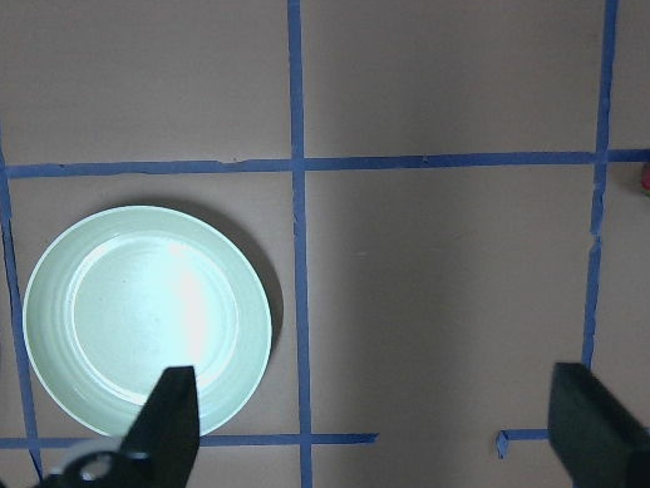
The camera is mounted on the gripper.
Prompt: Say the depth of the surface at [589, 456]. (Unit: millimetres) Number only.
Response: 125

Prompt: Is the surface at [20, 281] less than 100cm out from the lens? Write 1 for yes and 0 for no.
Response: 1

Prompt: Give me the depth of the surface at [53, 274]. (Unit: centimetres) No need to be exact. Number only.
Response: 47

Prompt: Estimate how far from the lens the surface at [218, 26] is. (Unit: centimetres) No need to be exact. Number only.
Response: 44

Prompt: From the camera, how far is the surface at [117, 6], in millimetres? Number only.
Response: 441

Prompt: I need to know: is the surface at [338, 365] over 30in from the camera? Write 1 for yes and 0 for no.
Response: 0

